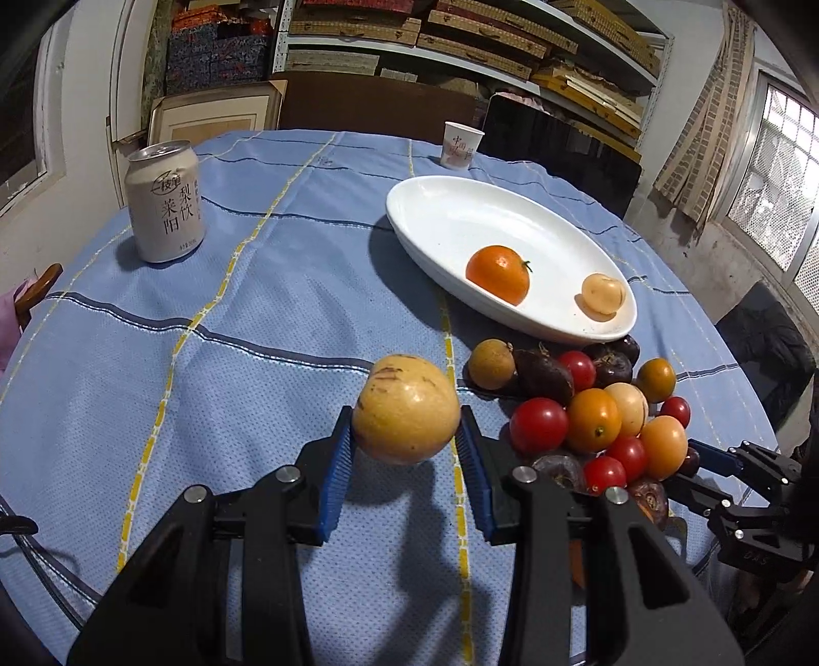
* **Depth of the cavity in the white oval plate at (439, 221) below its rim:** 3 cm
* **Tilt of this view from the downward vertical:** 46°
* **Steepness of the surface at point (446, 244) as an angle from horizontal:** 1°
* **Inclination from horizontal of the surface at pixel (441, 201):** 30°
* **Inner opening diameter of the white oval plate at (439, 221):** 25 cm
